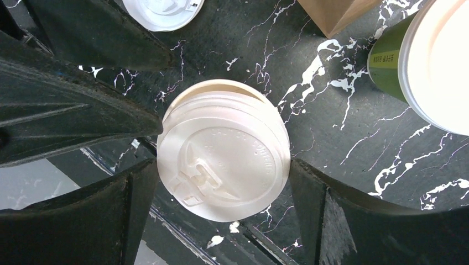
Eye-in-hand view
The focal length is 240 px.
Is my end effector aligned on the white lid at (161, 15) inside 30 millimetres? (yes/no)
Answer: no
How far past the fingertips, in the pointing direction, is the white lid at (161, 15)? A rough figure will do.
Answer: ~172 millimetres
